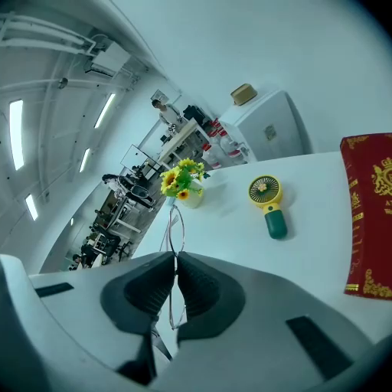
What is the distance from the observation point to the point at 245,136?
471 mm

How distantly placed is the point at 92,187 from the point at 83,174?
87.7 cm

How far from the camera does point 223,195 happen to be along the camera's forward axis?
39.1 cm

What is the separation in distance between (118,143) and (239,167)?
567.3 cm

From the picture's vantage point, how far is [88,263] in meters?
2.727

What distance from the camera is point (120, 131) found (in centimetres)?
389.6

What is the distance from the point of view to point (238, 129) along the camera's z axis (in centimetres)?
44.9

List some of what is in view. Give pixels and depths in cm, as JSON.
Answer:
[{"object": "lens", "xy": [174, 221], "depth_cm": 50.1}]

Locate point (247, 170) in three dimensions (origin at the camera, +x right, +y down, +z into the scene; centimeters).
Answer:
(17.2, -8.5, 37.9)

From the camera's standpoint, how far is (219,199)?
398 millimetres

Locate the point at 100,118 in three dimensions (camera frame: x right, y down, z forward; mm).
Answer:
(-2862, -2470, 2458)

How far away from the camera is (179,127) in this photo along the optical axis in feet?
8.380

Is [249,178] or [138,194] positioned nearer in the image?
[249,178]

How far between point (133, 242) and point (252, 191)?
11.608 feet

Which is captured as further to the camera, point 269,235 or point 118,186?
point 118,186

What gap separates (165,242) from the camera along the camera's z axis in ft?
1.522

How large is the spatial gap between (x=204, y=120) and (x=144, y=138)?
2.556 meters

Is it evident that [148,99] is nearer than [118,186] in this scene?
No
